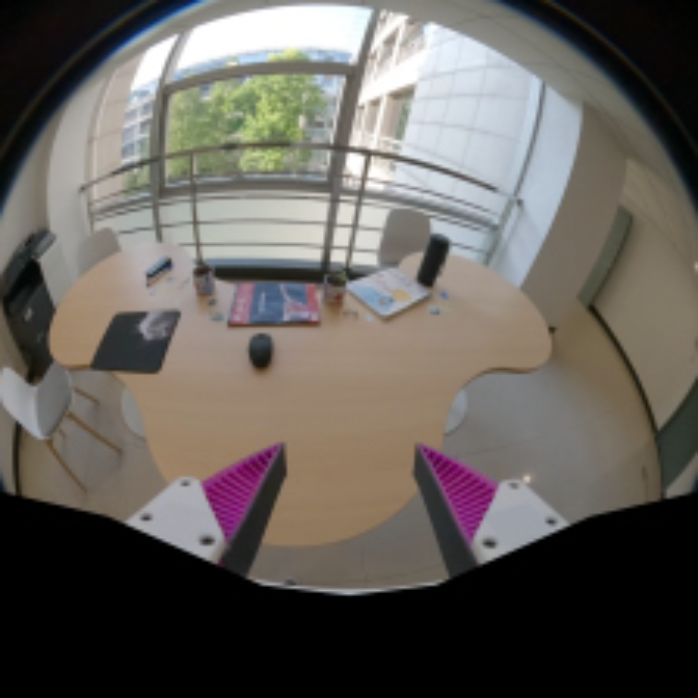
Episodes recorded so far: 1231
Find the distance between pixel (213, 204) and the camera.
1.72 meters
Which sits closer to the camera, pixel (219, 338) or pixel (341, 278), in this frame?
Pixel (219, 338)
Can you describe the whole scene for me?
A light wooden table with a curvy outline stands in a bright room, with a computer mouse, a dark mouse pad, some books or magazines and a few small items on it. White chairs sit around it, and behind it a metal railing runs in front of large windows looking out on trees and buildings. Two gripper fingers with magenta ribbed sides reach in from the bottom of the view.
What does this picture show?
It is a fisheye view of a gripper facing a light wooden table with a mouse, a mouse pad, books and other small items in front of large windows.
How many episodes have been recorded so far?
1231 episodes
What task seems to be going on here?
Unclear; perhaps handling items on the table
